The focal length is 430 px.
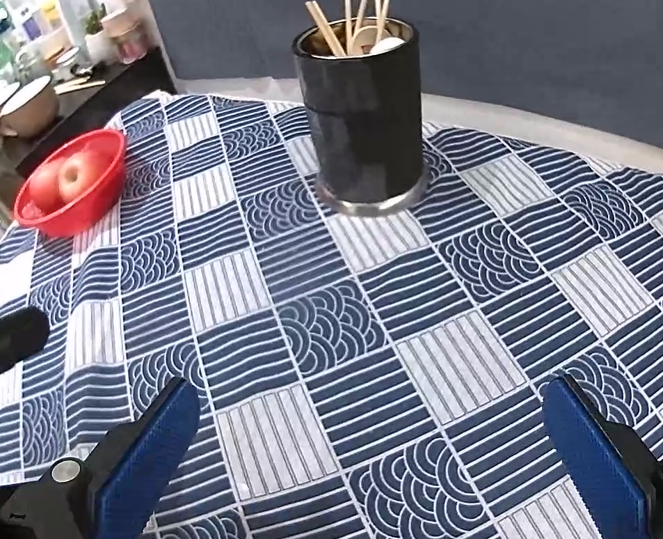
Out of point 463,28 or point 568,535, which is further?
point 463,28

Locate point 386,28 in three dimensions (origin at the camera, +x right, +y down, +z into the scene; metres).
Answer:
(0.047, -0.220, 0.345)

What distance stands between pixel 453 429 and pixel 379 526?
0.273 ft

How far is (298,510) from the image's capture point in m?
0.25

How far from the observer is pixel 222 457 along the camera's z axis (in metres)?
0.28

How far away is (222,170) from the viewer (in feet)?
1.61

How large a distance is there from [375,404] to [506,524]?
12.5 cm

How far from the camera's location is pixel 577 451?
0.08 m

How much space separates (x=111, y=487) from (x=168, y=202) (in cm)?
44.6

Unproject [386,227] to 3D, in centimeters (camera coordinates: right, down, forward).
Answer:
(5.1, -3.9, 39.3)

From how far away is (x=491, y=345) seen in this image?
0.30m

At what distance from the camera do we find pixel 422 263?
36.0cm

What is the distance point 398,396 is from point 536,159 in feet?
0.99

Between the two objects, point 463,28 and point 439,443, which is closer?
point 439,443

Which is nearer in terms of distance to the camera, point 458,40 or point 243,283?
point 243,283

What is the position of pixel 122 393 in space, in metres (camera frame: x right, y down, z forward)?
(-0.181, 0.106, 0.325)

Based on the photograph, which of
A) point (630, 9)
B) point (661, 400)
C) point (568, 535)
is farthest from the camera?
point (630, 9)

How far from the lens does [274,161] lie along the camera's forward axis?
0.48 meters

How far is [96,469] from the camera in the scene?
0.07m

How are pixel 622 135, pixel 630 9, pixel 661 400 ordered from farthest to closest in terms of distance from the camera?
pixel 622 135, pixel 630 9, pixel 661 400

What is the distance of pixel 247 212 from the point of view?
1.431 feet

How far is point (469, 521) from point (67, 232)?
0.51 m

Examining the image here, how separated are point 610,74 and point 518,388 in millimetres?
360
